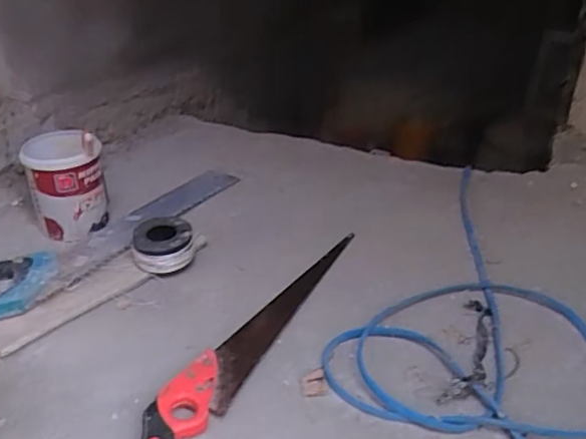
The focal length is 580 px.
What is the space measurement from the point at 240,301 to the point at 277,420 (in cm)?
19.1

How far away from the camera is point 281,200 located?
3.196 ft

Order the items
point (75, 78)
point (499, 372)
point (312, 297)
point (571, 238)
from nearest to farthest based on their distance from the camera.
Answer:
point (499, 372) → point (312, 297) → point (571, 238) → point (75, 78)

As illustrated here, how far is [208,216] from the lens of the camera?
91.5 cm

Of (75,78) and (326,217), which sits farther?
(75,78)

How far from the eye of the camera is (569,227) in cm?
93.2

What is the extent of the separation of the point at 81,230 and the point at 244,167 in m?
0.339

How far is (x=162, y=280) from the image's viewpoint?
2.525 feet

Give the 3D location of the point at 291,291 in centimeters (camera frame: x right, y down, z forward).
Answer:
(-0.2, 9.5, 76.0)

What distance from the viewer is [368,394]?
0.619 meters

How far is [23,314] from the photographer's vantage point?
2.247 feet

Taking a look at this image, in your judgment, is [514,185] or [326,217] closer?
[326,217]

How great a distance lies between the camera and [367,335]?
0.697 m

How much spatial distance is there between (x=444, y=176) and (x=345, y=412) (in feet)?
1.935

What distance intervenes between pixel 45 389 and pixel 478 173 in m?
0.817

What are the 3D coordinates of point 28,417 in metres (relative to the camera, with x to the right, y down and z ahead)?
(-0.270, 0.202, 0.577)

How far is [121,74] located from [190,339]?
636 mm

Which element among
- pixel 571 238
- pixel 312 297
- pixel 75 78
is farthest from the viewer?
pixel 75 78

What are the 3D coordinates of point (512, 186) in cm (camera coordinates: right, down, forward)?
(39.3, -5.9, 105.0)

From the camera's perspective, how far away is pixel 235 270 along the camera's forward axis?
78.9cm

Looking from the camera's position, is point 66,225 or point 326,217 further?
point 326,217

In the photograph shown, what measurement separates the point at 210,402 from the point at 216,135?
2.378ft

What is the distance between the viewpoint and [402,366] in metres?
0.652
